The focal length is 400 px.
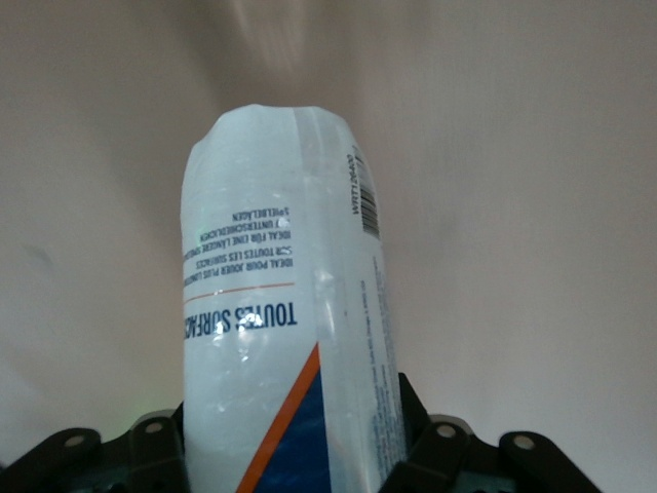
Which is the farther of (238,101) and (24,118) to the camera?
(24,118)

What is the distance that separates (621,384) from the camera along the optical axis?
0.363 metres

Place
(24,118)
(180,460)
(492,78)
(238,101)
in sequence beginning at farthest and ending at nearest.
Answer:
(24,118) → (238,101) → (492,78) → (180,460)

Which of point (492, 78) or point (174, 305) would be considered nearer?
point (492, 78)

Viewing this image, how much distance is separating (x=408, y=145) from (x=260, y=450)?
7.14 inches

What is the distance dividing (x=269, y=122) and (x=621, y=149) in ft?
0.656

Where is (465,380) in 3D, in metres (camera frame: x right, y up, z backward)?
(0.131, -0.127, -0.388)

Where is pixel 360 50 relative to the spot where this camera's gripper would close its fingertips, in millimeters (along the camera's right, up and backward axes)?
(25, 163, -36)

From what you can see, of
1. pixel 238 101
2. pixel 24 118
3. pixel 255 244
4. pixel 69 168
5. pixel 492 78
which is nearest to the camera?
pixel 255 244

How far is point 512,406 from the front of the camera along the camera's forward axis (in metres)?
0.410

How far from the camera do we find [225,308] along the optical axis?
12.0cm

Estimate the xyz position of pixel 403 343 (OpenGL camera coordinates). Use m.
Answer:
(0.065, -0.083, -0.358)

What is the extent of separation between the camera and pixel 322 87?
0.215m

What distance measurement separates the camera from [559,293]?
0.295m

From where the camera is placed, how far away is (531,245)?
26.9 cm

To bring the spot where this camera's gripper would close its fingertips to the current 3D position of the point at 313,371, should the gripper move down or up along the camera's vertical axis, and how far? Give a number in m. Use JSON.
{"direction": "up", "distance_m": 0.028}

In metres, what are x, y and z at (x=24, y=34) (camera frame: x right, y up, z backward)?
(-0.166, 0.117, -0.214)

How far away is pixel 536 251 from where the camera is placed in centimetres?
27.2

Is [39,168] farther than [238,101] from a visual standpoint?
Yes

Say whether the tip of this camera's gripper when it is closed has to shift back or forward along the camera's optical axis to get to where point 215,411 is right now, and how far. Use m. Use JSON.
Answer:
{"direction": "back", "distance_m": 0.051}

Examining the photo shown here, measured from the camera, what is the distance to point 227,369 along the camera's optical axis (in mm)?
115

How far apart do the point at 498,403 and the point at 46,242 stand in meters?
0.445

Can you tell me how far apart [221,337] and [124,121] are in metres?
0.187

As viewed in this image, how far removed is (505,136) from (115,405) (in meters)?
0.553

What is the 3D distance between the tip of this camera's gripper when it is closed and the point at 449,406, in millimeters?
309

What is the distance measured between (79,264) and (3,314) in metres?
0.148

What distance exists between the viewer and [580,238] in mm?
260
